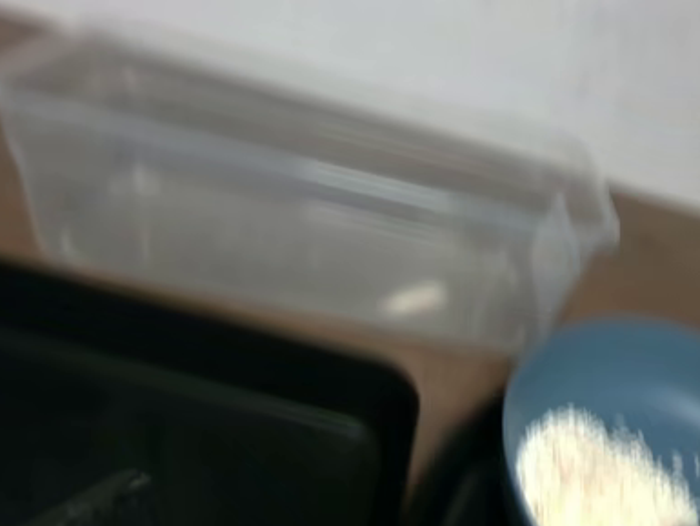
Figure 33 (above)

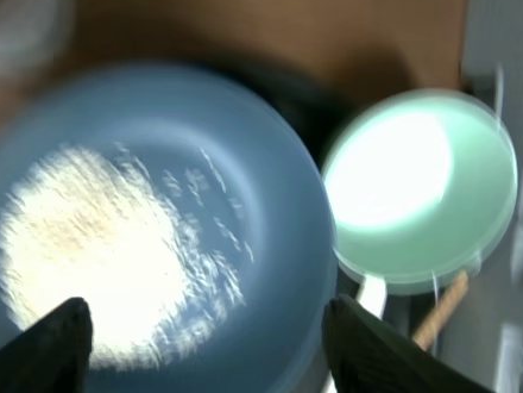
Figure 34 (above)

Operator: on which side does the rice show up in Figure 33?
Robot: right
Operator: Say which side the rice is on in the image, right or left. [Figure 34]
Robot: left
